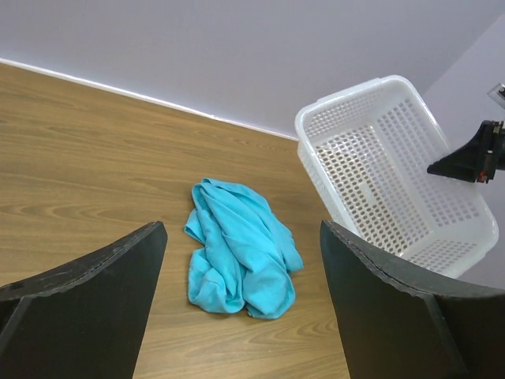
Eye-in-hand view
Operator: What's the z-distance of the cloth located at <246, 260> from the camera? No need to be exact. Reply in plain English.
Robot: The depth is 0.46 meters.
